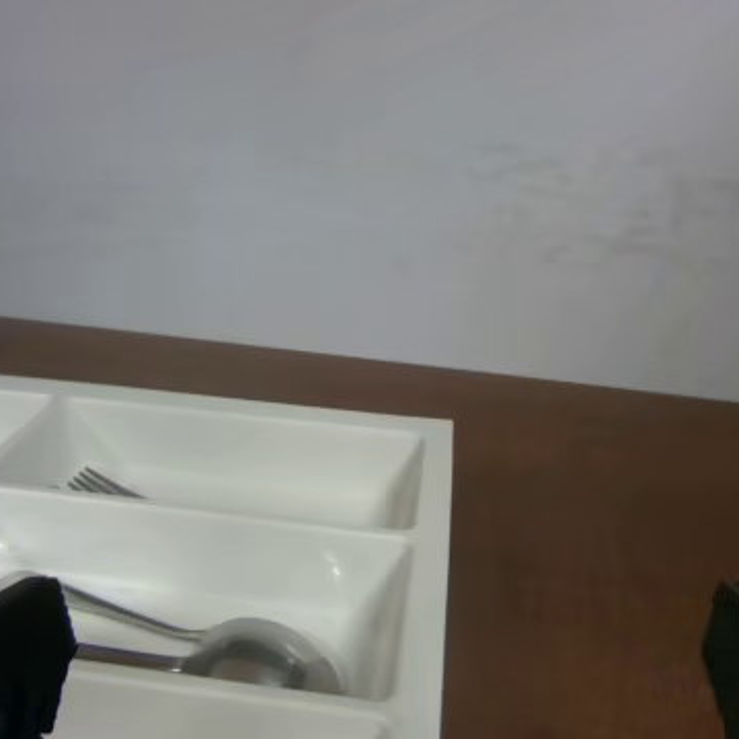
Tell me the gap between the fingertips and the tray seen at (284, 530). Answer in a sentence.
The tray seen at (284, 530) is located 250 mm from the end effector's fingertips.
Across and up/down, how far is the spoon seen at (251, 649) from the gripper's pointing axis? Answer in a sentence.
The sideways and vertical offset from the gripper's axis to the spoon seen at (251, 649) is 61 mm left and 178 mm down.
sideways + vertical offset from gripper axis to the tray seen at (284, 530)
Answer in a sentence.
In gripper coordinates, pointing the fingers straight at the tray seen at (284, 530) calls for a shift of 49 mm left and 143 mm down.
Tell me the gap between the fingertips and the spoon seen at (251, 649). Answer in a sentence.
The spoon seen at (251, 649) is located 244 mm from the end effector's fingertips.
